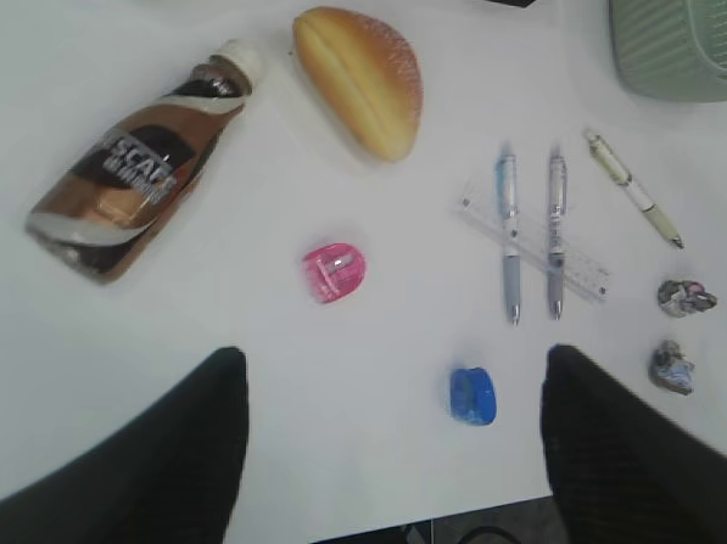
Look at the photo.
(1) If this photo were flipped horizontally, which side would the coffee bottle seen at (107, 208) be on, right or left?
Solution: right
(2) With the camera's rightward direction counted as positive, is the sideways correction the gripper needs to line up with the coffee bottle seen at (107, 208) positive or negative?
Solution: negative
